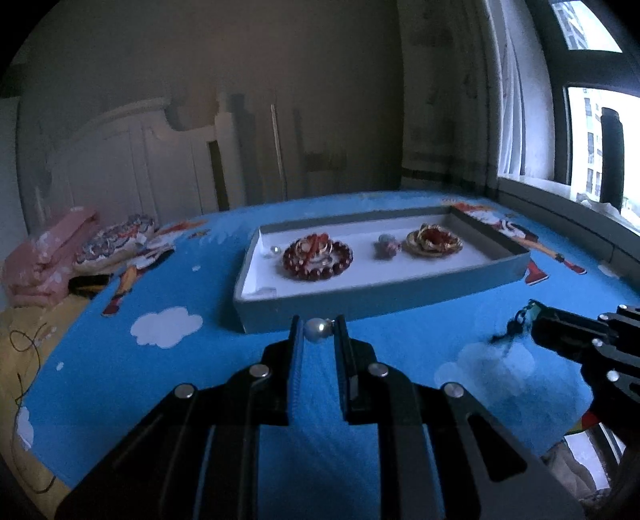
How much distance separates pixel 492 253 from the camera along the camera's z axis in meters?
0.251

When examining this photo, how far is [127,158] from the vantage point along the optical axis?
799mm

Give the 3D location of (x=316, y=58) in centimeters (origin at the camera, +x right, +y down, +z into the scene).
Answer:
(-1.4, -84.7, 75.8)

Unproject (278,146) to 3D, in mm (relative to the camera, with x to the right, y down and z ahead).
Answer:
(-157, -451, 867)

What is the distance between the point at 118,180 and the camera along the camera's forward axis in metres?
0.830

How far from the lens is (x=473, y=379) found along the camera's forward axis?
12.3 centimetres

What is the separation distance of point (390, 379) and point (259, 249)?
25.2cm

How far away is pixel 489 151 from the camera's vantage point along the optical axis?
1.538ft

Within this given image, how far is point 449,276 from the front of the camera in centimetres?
18.1

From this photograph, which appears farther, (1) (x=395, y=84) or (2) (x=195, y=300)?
(1) (x=395, y=84)

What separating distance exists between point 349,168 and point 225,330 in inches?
36.93

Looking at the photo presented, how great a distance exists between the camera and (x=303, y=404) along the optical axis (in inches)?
5.01

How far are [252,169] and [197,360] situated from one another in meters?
0.928

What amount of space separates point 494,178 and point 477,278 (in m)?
0.479

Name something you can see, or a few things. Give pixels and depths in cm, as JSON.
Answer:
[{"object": "tray", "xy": [360, 297], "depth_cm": 17.8}]

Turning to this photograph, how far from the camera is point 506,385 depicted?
0.110 m

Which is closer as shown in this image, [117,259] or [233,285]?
[233,285]
